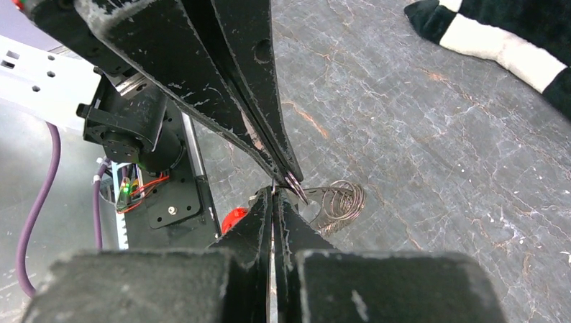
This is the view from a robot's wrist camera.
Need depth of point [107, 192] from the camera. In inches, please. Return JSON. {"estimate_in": 17}
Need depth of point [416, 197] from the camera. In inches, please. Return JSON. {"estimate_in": 14}
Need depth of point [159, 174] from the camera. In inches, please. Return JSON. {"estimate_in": 16}
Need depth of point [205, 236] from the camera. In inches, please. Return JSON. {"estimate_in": 15}
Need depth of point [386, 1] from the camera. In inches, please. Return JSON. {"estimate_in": 19}
